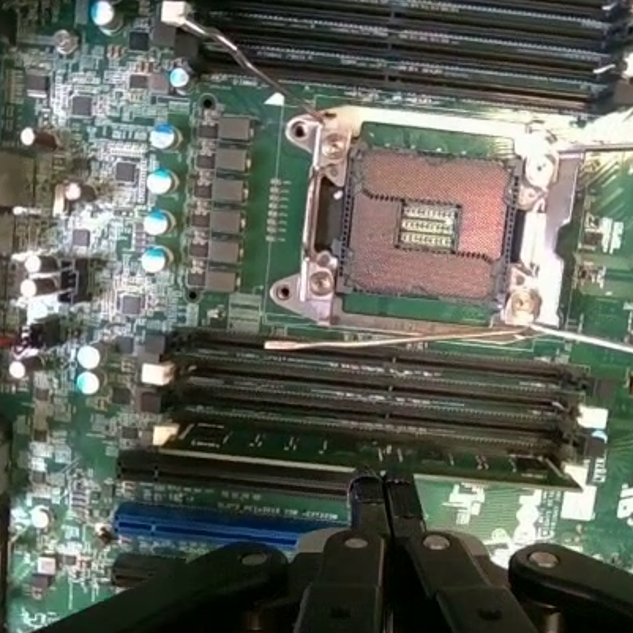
**Question:** 8 in wide hole, the open processor socket pass or not
**Answer:** yes

**Question:** Range to the ram? Report lengths in inches.
**Answer:** The picture puts the ram at a depth of 8.1 in.

